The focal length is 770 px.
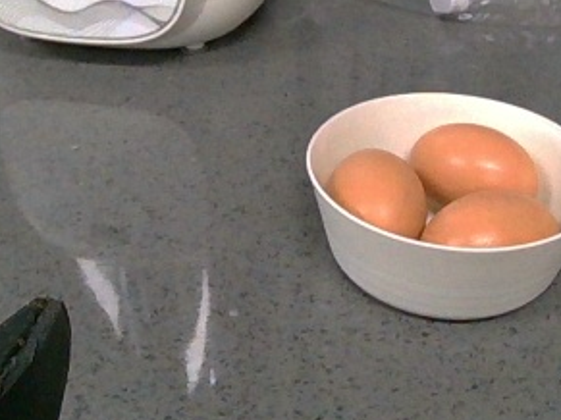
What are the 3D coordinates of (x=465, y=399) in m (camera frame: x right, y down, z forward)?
(0.064, 0.066, 0.271)

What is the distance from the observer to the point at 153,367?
11.24 inches

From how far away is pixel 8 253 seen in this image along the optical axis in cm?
34.0

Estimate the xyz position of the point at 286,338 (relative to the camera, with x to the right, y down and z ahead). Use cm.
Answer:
(0.2, 4.8, 29.6)

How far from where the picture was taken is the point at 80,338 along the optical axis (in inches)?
11.73

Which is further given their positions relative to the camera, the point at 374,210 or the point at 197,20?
the point at 197,20

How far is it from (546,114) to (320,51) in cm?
15.7

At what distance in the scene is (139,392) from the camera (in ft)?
0.91

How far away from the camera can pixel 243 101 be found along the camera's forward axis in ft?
1.50

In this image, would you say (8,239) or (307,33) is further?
(307,33)

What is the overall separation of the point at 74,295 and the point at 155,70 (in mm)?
215

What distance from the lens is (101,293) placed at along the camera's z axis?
0.32 m

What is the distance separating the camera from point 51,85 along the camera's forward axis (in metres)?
0.47

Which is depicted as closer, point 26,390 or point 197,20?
point 26,390

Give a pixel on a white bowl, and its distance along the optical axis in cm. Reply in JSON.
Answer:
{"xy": [454, 255], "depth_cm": 26.8}

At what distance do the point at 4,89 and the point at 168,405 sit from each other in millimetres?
276

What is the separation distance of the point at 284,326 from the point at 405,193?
0.232 ft

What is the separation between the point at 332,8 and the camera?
0.58 metres
